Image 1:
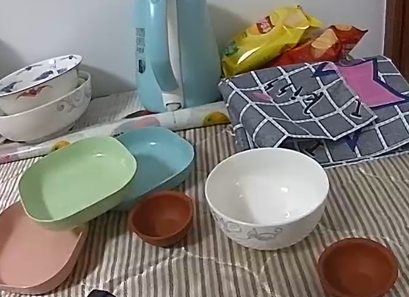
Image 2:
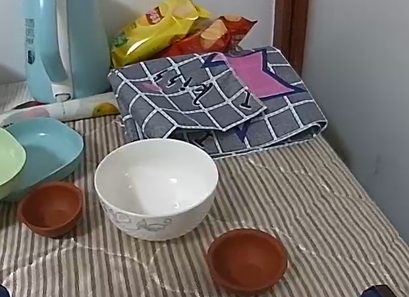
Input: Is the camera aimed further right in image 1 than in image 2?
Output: no
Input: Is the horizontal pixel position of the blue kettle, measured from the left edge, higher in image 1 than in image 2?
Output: yes
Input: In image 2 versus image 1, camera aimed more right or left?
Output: right
